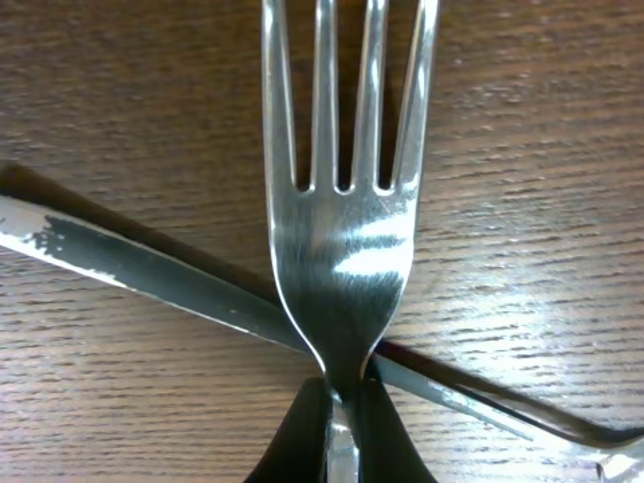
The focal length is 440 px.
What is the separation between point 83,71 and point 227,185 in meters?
0.029

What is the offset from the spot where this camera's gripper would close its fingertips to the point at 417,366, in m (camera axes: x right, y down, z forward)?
(0.018, -0.007, 0.001)

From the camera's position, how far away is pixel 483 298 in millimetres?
87

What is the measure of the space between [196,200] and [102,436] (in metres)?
0.072

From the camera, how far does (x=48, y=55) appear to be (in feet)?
0.232

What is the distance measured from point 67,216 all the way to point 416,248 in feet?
0.216

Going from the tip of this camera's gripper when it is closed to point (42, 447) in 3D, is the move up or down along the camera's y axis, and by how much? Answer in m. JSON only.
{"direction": "down", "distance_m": 0.018}

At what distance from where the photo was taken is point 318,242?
0.079 meters

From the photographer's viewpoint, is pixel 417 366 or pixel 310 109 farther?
pixel 417 366

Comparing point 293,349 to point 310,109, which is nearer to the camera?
point 310,109

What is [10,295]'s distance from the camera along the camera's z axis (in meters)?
0.093

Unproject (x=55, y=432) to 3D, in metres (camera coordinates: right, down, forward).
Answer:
(-0.067, 0.048, 0.111)

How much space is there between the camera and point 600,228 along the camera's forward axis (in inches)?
3.09

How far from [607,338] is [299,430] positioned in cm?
6.8

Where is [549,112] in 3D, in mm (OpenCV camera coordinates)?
(38, -21, 70)

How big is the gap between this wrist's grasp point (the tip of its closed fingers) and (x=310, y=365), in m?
0.010

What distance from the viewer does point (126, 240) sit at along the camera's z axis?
0.084 meters

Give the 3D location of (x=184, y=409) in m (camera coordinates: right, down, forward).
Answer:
(-0.033, 0.040, 0.105)

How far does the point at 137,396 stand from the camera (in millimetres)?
104

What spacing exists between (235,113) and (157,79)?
0.044 ft

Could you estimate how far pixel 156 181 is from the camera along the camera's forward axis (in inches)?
3.12

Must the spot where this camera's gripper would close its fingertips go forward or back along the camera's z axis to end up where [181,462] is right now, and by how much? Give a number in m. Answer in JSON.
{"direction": "forward", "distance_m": 0.019}

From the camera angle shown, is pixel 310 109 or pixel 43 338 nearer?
pixel 310 109

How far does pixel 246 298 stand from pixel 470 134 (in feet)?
0.173

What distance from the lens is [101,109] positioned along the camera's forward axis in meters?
0.074
